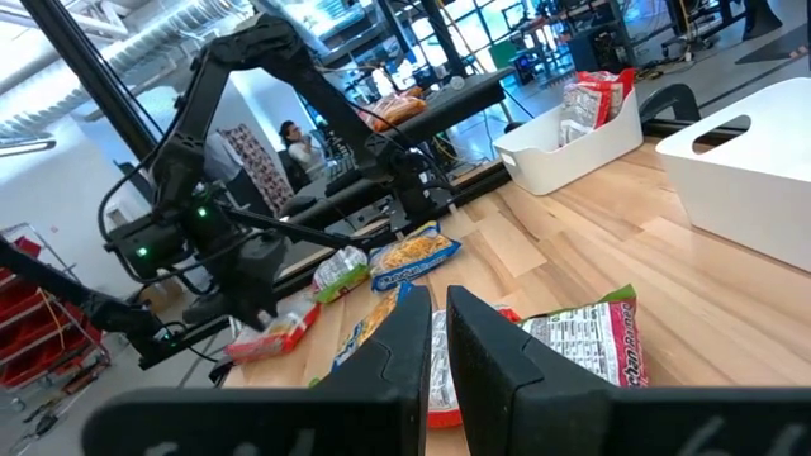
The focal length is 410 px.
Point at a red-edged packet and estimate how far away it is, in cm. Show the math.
Location: (255, 346)
Edges: (241, 362), (313, 296)
Apparent span = √((313 − 241)² + (362 − 296)²) = 98 px
True span ≈ 14.0 cm
Distance = focal length × true span ÷ apparent span = 410 × 14.0 ÷ 98 = 58.6 cm
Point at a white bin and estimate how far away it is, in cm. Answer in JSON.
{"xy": [741, 183], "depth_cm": 29.8}
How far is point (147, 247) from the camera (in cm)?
49.0
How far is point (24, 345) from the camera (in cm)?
333.1
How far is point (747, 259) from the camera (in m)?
0.320
